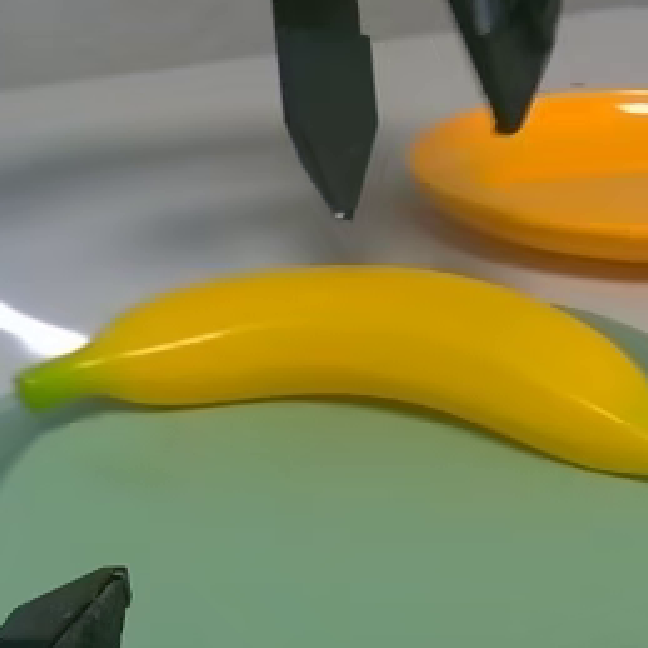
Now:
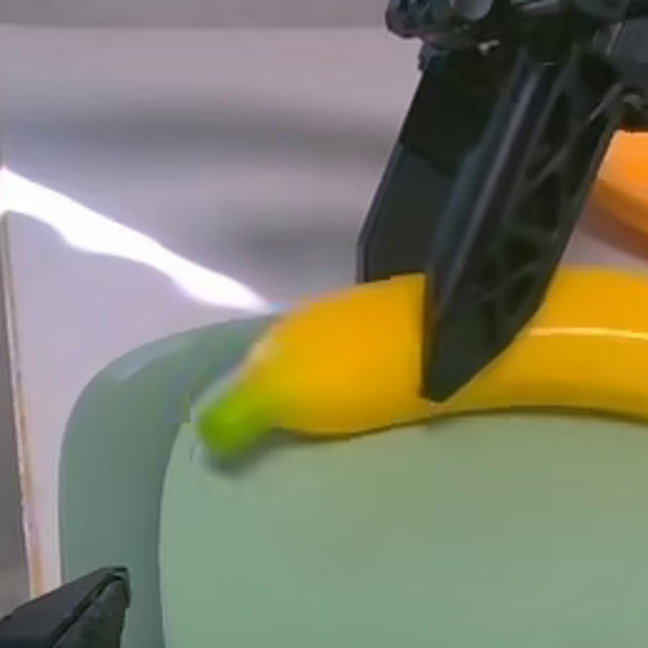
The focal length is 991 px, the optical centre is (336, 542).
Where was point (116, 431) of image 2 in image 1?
out of view
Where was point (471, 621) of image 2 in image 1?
[268, 642]
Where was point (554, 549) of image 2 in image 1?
[358, 559]
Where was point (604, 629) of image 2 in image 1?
[398, 632]
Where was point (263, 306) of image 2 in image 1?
hidden
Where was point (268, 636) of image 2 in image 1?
out of view
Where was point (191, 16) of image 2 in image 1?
[80, 69]
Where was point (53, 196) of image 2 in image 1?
out of view
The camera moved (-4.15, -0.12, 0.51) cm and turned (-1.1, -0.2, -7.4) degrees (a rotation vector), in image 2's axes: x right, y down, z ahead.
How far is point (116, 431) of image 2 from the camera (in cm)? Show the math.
Match in image 1: out of view, so can't triangulate
Estimated depth: about 24.0 cm
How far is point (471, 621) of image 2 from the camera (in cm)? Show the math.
Match in image 1: (268, 642)
Lens distortion: small
With the camera's turn undone = (268, 642) rotated by (1.1, 0.2, 7.4) degrees = (261, 614)
Shift in x = 261 - 471 = -210 px
Pixels from centre = 261 - 336 = -75 px
Depth = (focal length * move right - pixels from centre * move ahead) / shift = (991 * (-4.15) - (-75) * 0.51) / (-210) = (-4112.65 - (-38.25)) / (-210) = -4074.4 / (-210) = 19.4 cm
